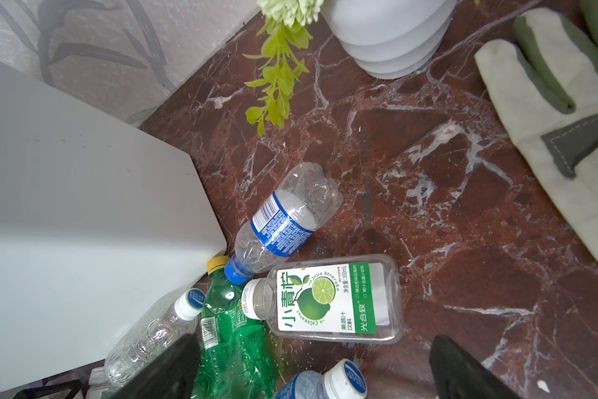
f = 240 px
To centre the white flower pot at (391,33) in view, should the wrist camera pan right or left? right
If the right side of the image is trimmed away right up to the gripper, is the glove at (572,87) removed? yes
